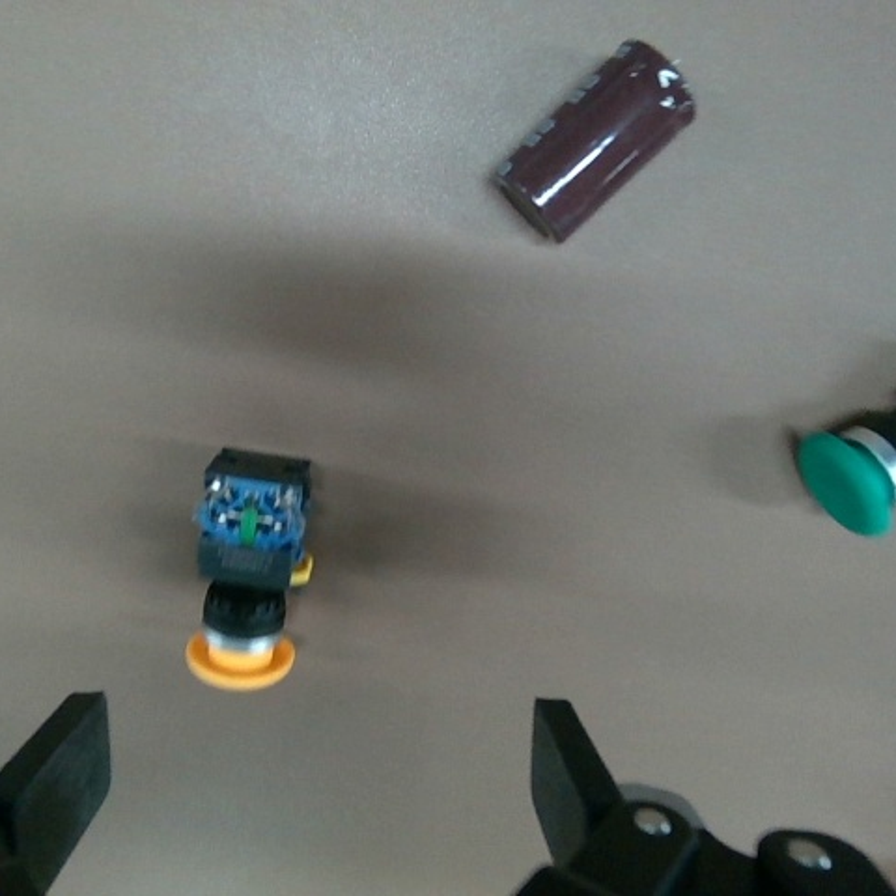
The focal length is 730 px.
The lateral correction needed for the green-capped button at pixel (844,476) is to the right.
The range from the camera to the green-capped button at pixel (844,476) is 23.5 cm.
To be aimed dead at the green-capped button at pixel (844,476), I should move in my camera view up.
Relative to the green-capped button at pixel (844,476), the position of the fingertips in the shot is lower.
